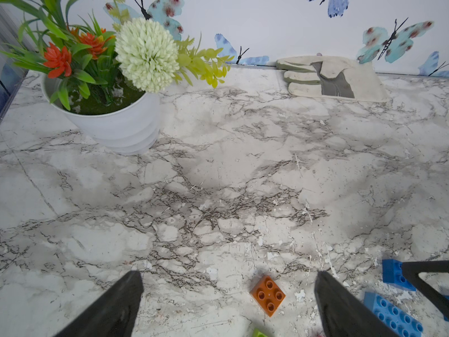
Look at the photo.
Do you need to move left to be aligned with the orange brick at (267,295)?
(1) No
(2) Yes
1
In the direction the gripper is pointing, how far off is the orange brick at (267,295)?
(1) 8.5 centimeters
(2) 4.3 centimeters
1
